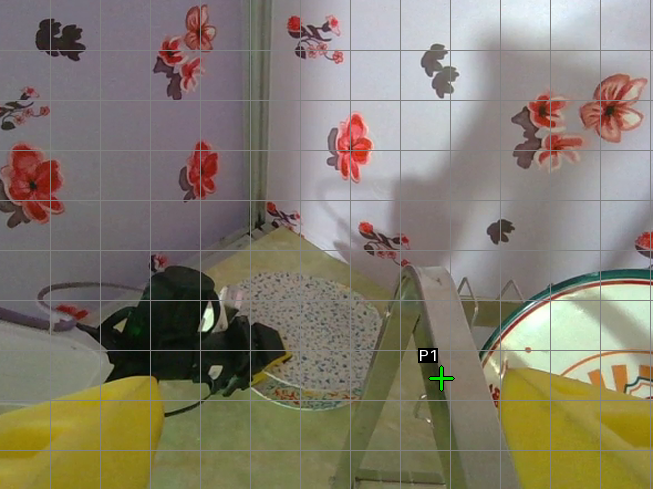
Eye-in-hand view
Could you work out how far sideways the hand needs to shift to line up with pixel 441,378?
4.9 centimetres to the right, approximately.
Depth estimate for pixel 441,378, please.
It's 18.1 centimetres away.
